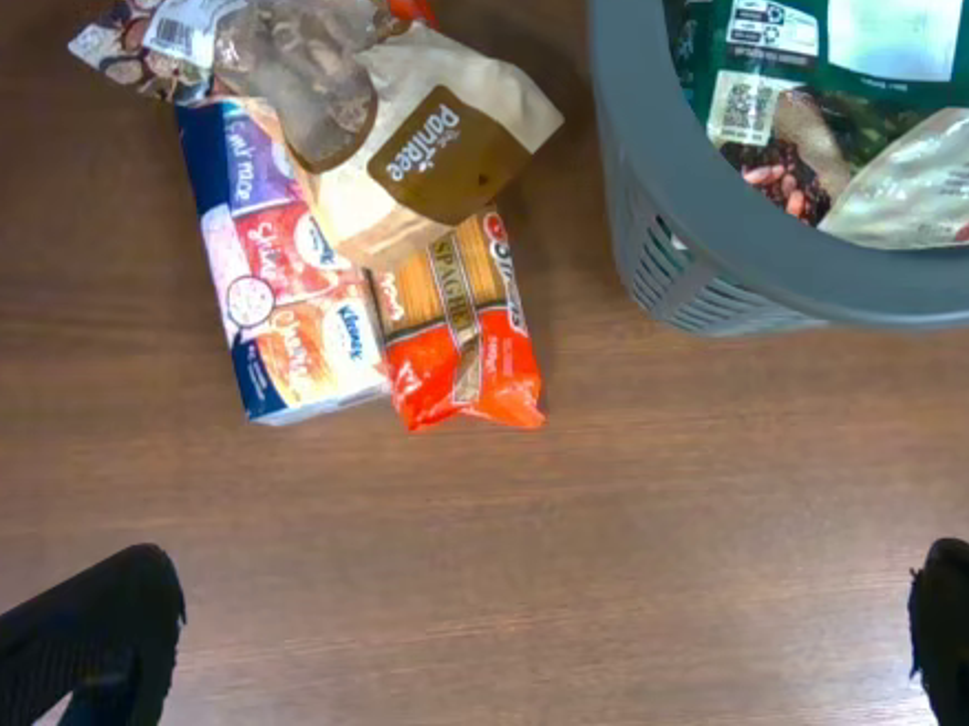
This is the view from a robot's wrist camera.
Q: What is the teal packet at 879,43's position relative to the fingertips, in the tool frame? Use centimeters. A rough figure will do. Reply in plain English.
A: It's 15 centimetres to the right, 5 centimetres up and 29 centimetres forward.
